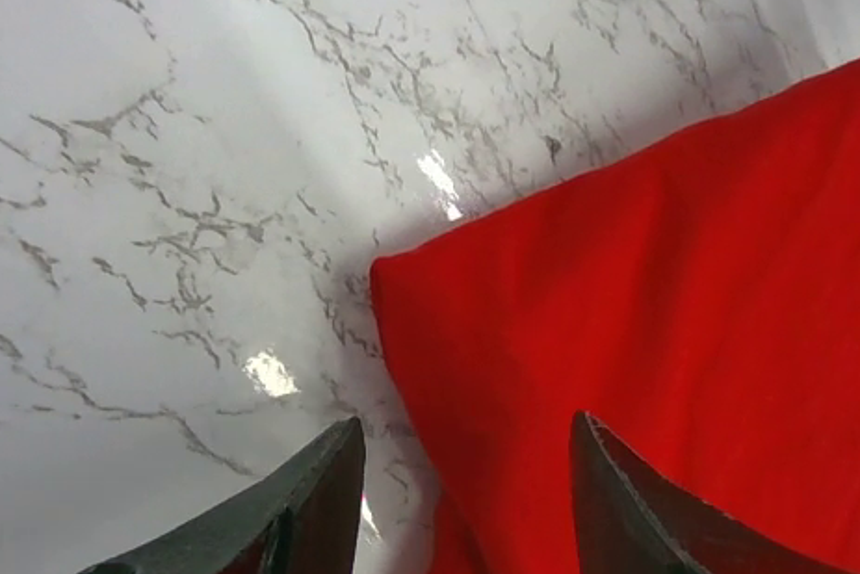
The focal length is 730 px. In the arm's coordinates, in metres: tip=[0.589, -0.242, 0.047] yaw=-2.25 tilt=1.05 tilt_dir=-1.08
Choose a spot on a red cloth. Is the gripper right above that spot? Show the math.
Red cloth: pixel (740, 290)
Going straight down, the gripper lands at: (433, 432)
Error right in the image ≈ 0.089 m
Error up in the image ≈ 0.035 m
Image right, in the arm's axes = (cos(yaw), sin(yaw)) = (cos(-2.25), sin(-2.25)) = (-0.628, -0.778)
Image up, in the arm's axes = (-sin(yaw), cos(yaw)) = (0.778, -0.628)
Move = error right × image right + error up × image up = 0.089 × (-0.628, -0.778) + 0.035 × (0.778, -0.628) = (-0.029, -0.091) m
New position = tip + move = (0.589, -0.242) + (-0.029, -0.091) = (0.560, -0.333) m
Distance to move = √((-0.029)² + (-0.091)²) = 0.096 m
Lined up (within 0.02 m)? 0.096 ≥ 0.02, so no
